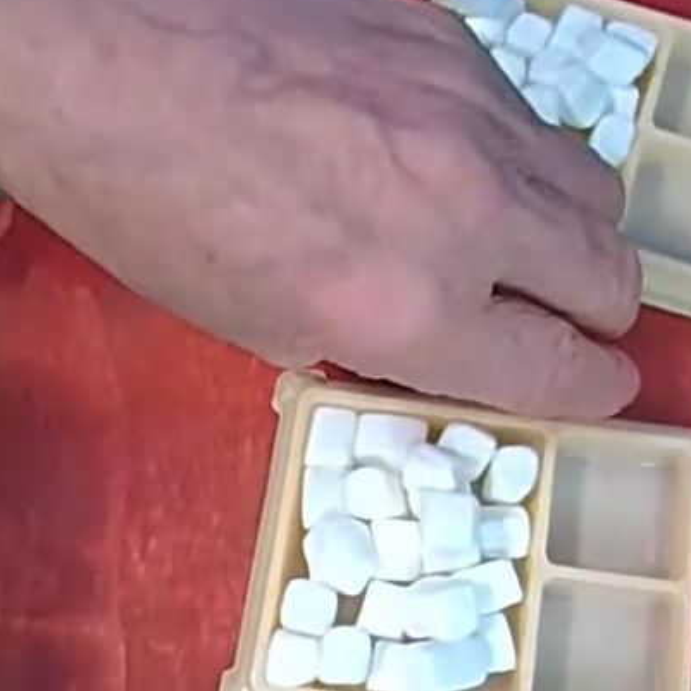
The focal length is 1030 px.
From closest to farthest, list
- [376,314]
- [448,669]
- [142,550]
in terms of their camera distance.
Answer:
[376,314] < [448,669] < [142,550]

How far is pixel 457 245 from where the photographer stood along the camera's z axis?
170mm

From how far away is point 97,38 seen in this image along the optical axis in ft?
0.585

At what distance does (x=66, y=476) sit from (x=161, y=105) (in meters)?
0.103

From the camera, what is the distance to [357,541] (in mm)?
223

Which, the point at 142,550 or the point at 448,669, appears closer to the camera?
the point at 448,669

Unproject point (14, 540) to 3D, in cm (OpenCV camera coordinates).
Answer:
(-7.5, 4.4, 23.9)

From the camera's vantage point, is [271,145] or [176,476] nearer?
[271,145]

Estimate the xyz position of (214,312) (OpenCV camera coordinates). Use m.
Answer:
(-0.023, -0.006, 0.189)

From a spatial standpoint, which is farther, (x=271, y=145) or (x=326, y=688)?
(x=326, y=688)

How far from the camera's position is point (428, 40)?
188mm

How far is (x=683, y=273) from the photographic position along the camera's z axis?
0.790 ft

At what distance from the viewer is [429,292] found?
17.1cm

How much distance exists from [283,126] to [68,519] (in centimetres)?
11.3

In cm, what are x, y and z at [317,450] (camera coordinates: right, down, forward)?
(-0.6, 2.4, 23.2)

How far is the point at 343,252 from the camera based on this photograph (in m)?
0.171

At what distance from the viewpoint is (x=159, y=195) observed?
0.589 feet

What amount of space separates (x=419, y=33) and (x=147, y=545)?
127mm

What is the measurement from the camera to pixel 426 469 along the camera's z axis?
21.9 centimetres

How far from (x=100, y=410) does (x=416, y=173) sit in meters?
0.113

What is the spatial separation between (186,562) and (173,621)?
0.013 meters

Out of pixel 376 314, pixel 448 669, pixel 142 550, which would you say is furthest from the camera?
pixel 142 550

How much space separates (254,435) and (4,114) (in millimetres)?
91
